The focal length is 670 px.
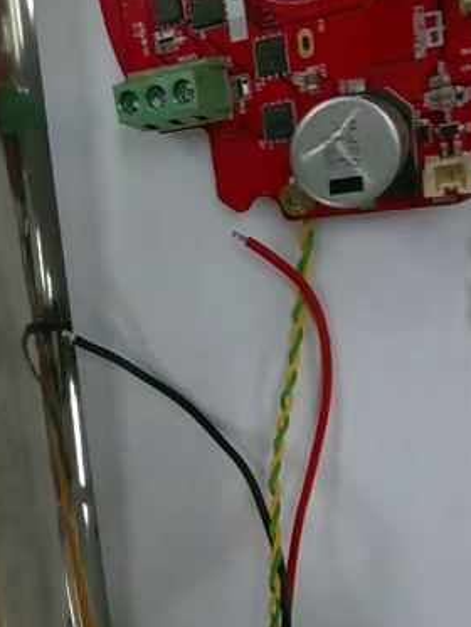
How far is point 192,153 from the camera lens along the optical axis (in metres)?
0.127

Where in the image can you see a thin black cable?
[184, 402]

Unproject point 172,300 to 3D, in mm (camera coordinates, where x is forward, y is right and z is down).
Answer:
(137, -13, -3)

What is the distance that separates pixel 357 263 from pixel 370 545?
0.064 metres

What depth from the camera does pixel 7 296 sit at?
128mm

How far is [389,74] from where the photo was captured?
110 mm

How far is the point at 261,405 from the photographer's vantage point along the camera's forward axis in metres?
0.140

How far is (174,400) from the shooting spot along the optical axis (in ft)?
0.470

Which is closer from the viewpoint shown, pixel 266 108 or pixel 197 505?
pixel 266 108

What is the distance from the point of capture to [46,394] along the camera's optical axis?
0.139 meters

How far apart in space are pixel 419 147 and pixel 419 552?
0.285ft

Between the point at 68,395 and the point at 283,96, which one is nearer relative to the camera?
the point at 283,96

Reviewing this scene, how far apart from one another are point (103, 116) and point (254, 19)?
0.110 ft

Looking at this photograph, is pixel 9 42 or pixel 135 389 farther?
pixel 135 389

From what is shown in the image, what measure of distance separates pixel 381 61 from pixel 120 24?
47 millimetres

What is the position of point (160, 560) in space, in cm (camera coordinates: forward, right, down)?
(15.8, -1.8, 6.0)

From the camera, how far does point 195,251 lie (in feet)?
0.435

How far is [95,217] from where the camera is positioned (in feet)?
0.439
